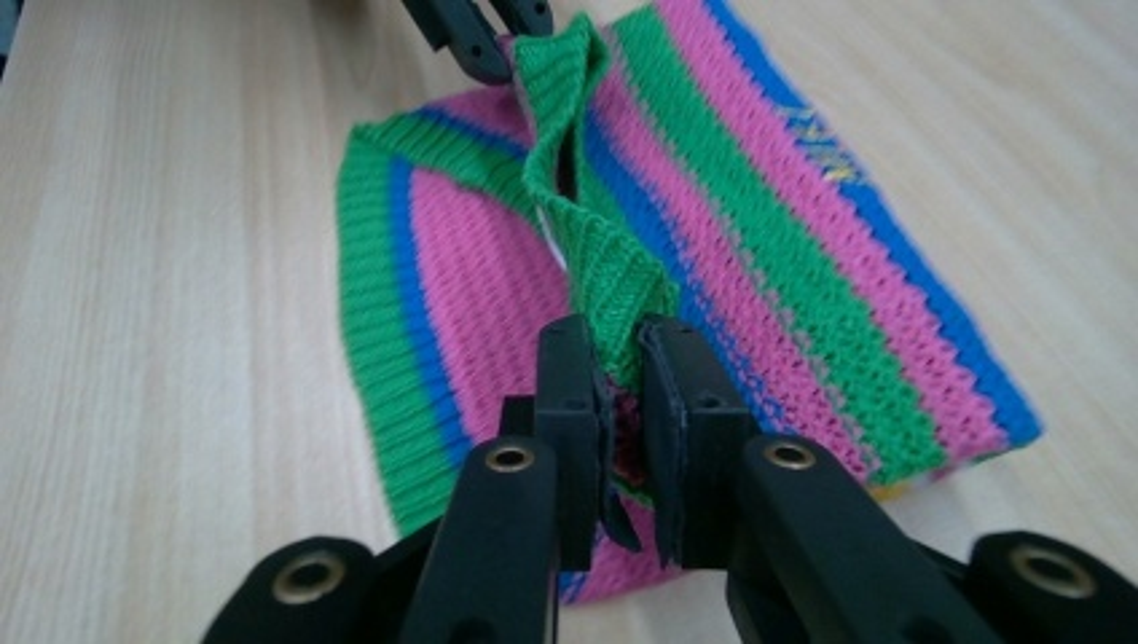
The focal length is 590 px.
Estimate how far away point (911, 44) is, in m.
0.229
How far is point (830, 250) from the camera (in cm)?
14.3
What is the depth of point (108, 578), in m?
0.131
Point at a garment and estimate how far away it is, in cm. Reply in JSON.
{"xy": [717, 224], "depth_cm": 15.7}
